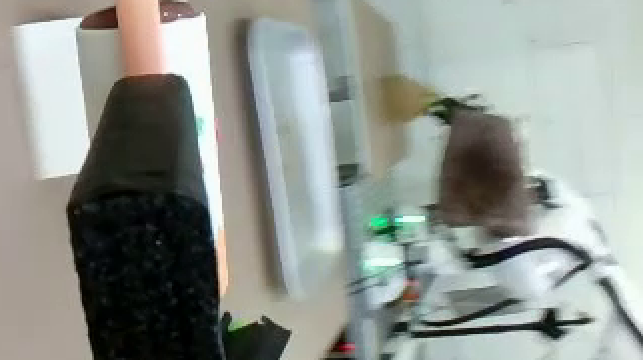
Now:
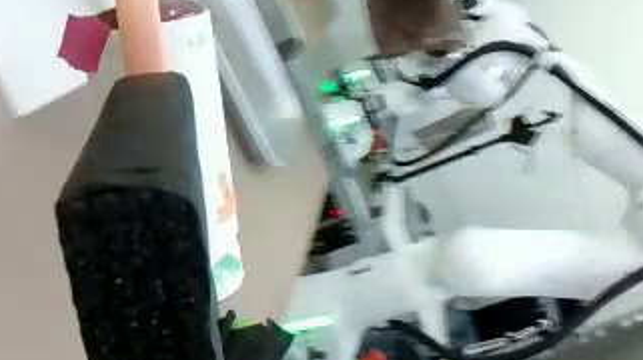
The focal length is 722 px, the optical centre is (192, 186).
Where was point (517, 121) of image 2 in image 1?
[551, 313]
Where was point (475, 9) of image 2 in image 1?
[547, 199]
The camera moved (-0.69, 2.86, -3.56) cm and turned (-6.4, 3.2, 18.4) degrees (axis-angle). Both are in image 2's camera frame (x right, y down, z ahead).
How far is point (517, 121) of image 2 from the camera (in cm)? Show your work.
Same point in image 1: (551, 313)
Lens distortion: too large to triangulate
Depth by eye ≈ 259.0 cm
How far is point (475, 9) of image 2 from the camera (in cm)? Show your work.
Same point in image 1: (547, 199)
Lens distortion: too large to triangulate
Depth by eye ≈ 111.0 cm
